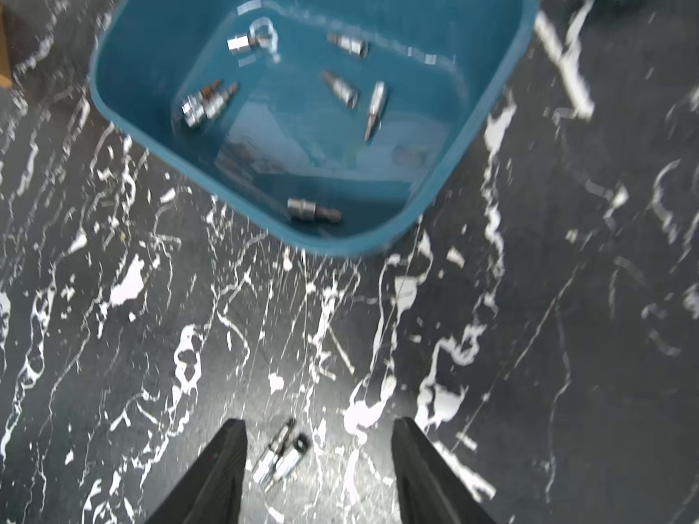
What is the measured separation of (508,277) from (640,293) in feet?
0.192

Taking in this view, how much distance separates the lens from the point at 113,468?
19.6 cm

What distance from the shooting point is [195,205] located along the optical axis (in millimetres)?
225

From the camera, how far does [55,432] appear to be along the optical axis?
0.690 feet

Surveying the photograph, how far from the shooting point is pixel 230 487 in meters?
0.076

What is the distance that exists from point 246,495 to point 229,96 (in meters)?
0.271

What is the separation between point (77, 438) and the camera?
20.6 centimetres

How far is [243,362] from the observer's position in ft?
0.635

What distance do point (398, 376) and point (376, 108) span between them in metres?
0.161

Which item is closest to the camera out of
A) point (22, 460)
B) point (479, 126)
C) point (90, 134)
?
point (479, 126)

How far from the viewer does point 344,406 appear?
177mm

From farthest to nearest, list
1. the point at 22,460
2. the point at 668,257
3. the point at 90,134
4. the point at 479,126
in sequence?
the point at 90,134 → the point at 22,460 → the point at 668,257 → the point at 479,126

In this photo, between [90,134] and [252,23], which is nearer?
[252,23]

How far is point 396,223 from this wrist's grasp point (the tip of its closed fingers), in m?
0.079

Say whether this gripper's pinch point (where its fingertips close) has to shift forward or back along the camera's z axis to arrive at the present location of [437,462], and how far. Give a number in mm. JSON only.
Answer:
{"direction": "back", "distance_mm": 20}

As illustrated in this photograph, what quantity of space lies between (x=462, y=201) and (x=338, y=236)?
0.260 ft

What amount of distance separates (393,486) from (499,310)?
0.109 meters

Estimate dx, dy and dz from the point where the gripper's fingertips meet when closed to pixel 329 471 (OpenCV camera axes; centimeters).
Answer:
(-0.3, 6.4, 7.8)

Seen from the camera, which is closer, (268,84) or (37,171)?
(268,84)

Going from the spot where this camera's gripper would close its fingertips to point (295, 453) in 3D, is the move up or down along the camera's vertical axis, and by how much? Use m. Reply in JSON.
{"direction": "down", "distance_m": 0.053}

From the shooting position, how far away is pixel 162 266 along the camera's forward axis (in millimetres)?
220

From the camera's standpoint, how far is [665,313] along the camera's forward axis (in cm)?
16.1

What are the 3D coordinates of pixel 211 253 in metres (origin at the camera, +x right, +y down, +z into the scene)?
(-0.106, -0.006, 0.214)

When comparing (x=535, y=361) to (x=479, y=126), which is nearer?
(x=479, y=126)

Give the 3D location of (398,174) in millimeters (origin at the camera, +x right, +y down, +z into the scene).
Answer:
(31, -53, 196)

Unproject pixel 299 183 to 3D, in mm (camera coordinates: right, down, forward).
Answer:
(-37, -53, 209)

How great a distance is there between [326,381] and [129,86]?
0.796ft
